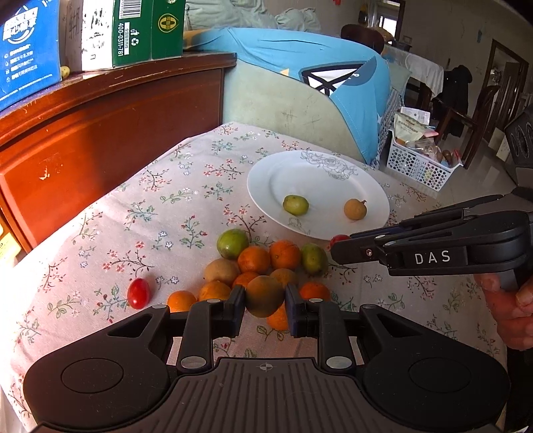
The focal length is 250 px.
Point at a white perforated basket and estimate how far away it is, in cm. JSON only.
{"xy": [419, 167], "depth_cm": 109.1}
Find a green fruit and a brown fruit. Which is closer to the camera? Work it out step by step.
Green fruit: pixel (232, 241), depth ~ 23.8 cm
Brown fruit: pixel (265, 293), depth ~ 13.9 cm
Comparison: 13.9 < 23.8
Answer: brown fruit
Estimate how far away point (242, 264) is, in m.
0.225
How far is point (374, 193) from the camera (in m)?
0.346
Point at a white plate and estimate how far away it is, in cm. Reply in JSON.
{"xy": [326, 179], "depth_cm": 36.9}
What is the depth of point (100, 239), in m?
0.245
